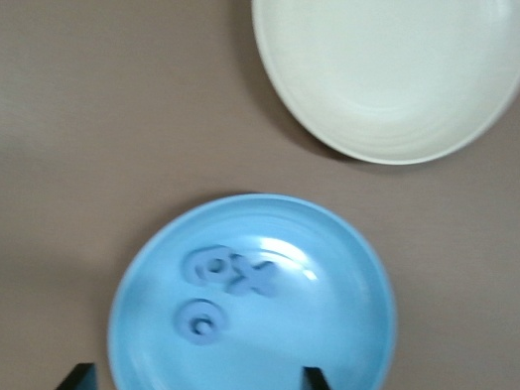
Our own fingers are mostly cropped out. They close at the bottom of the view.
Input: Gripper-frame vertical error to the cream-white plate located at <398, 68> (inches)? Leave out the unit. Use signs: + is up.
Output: 6.9
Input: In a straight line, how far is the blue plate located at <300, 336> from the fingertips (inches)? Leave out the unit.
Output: 5.6
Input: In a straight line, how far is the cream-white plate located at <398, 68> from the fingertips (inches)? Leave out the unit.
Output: 10.0
